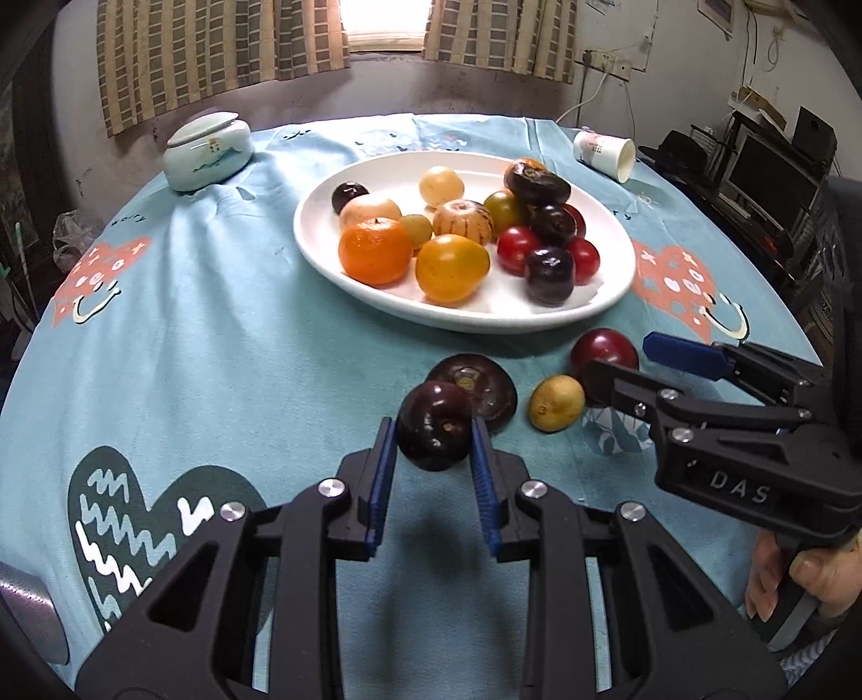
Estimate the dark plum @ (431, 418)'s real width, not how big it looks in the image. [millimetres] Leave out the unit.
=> 26
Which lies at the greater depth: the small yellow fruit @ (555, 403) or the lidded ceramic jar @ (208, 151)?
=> lidded ceramic jar
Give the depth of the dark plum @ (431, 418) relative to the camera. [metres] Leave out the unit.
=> 0.108
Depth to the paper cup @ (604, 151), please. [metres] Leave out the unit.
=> 0.370
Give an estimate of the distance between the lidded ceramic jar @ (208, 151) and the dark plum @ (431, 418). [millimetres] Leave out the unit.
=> 423
